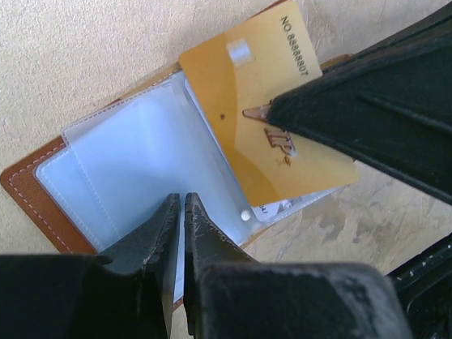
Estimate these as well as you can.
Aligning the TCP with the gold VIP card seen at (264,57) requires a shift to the right.
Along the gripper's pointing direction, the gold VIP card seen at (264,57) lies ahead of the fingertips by 40 mm.
